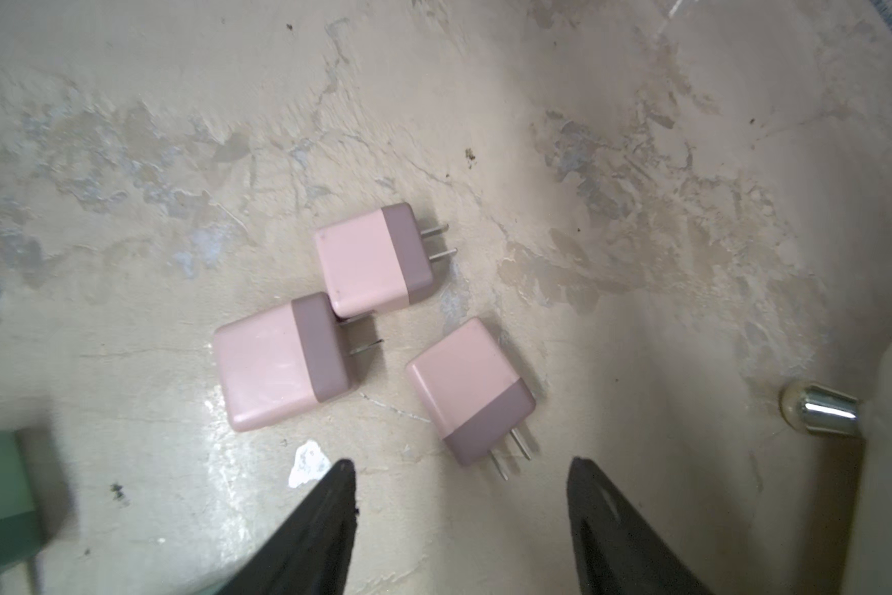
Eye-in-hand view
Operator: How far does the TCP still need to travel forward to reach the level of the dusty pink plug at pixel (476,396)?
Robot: approximately 4.7 centimetres
